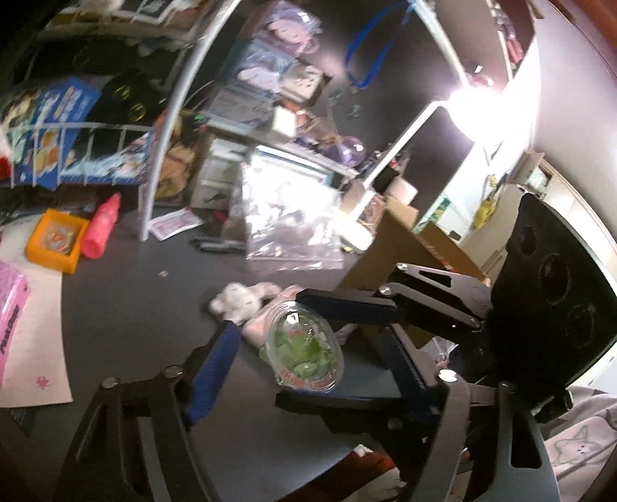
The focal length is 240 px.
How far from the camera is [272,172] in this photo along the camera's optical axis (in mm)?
356

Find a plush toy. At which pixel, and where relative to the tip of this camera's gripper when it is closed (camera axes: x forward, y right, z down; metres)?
[239, 301], offset (0.113, -0.072, 0.005)

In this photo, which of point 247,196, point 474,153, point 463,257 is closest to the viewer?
point 247,196

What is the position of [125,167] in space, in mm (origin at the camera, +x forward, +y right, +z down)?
(196, -207, -109)

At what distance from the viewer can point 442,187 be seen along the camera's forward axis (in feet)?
2.17

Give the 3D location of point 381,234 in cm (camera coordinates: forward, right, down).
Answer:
(29.8, 9.6, -3.7)

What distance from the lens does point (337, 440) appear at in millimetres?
192

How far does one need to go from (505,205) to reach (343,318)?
297.2cm

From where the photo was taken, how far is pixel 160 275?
23.6 centimetres

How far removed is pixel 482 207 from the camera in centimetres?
193.9

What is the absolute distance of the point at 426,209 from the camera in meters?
0.71

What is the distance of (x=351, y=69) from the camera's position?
45.3 centimetres

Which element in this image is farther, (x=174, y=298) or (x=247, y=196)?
(x=247, y=196)

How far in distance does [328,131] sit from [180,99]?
38.8 centimetres

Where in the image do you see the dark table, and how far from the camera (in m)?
(154, 305), 0.206 m

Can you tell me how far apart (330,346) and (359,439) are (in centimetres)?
17.9

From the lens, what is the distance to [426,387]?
0.230 ft

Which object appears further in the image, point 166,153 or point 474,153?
point 474,153

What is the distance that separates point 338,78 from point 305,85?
8.8 cm
